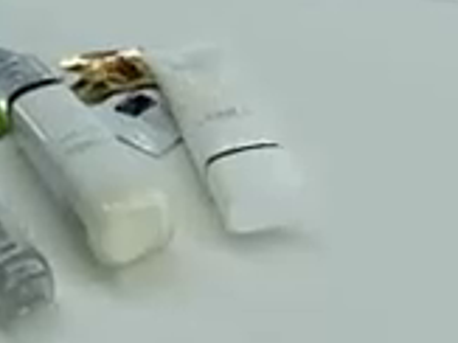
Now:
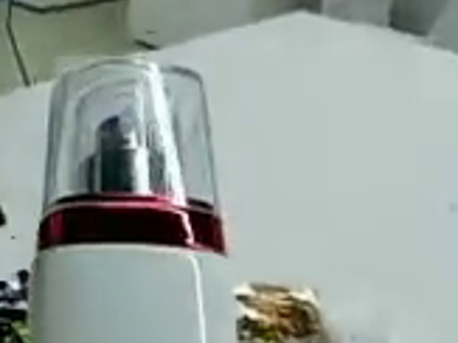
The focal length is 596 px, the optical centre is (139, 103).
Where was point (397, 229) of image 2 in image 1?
out of view
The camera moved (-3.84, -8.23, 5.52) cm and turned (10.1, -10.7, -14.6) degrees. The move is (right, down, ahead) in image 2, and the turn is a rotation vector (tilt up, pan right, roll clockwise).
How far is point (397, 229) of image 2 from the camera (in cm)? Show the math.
Match in image 1: out of view, so can't triangulate
Depth ≈ 47.5 cm
